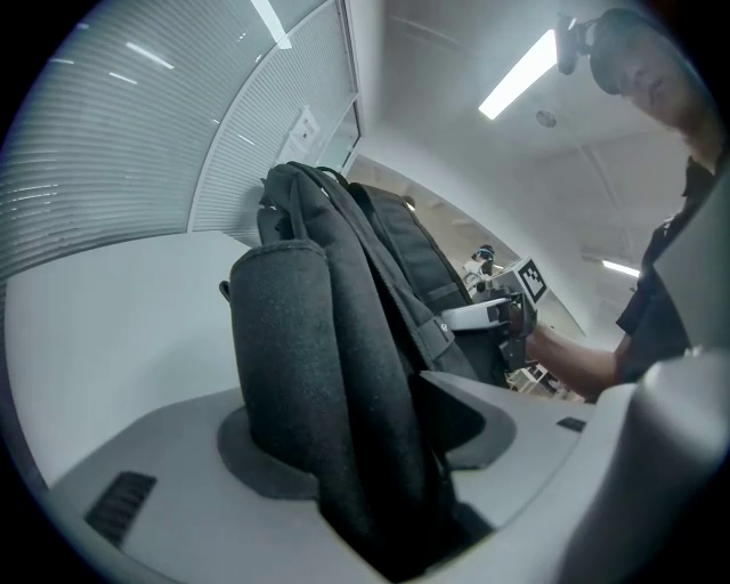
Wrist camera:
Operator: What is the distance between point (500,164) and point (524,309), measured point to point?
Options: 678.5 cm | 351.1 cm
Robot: 351.1 cm
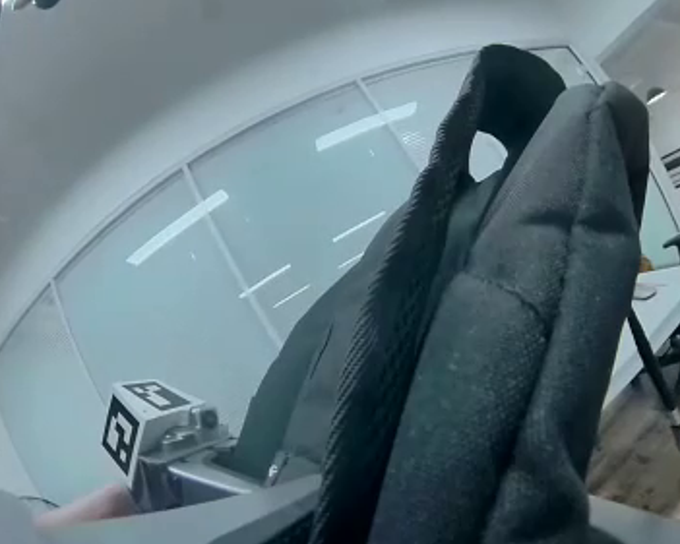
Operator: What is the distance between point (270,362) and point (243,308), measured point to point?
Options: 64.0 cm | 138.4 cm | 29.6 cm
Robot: 29.6 cm
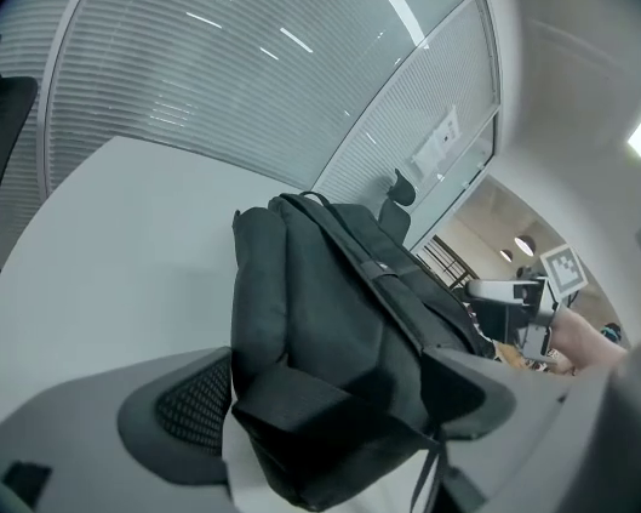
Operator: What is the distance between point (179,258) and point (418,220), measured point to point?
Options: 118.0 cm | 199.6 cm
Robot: 199.6 cm
